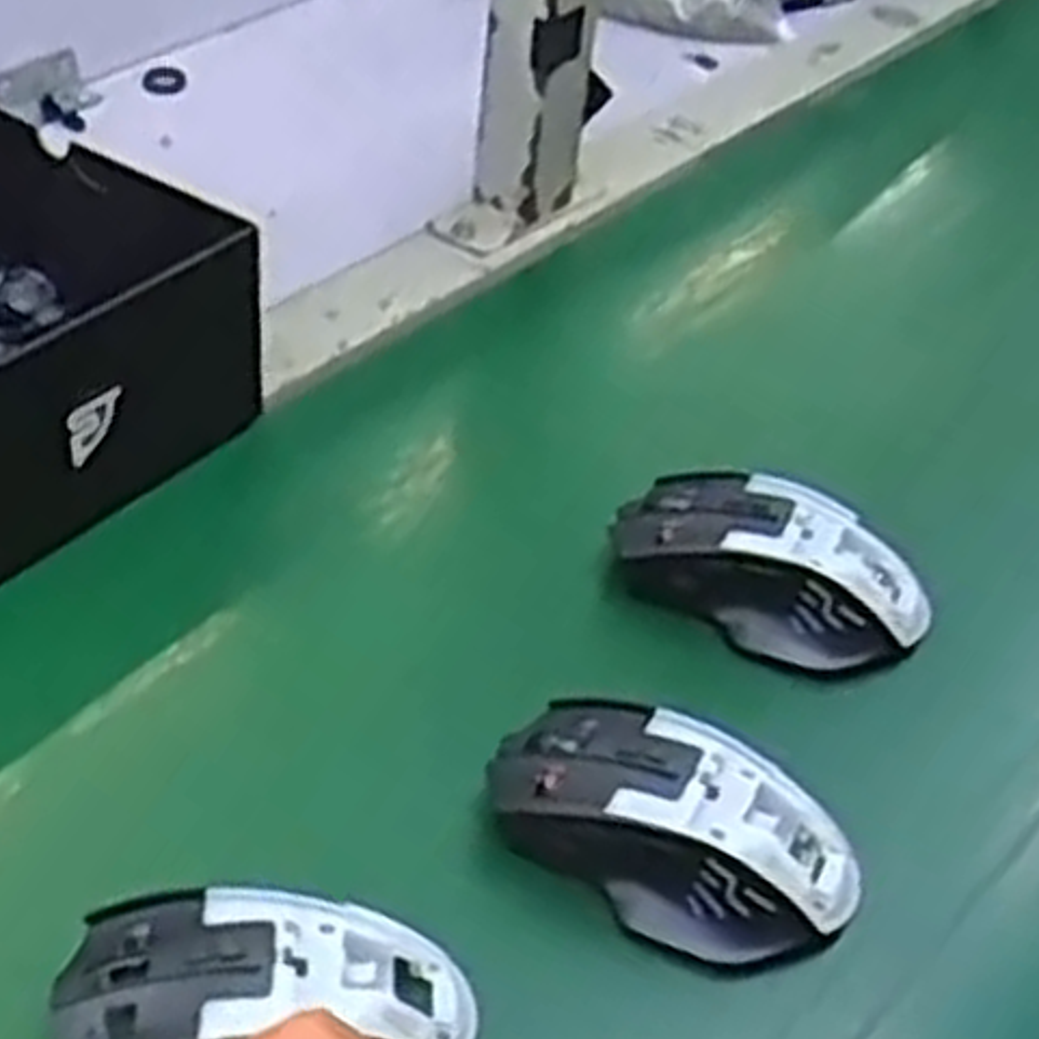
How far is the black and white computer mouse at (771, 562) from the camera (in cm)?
60.3
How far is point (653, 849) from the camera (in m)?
0.492
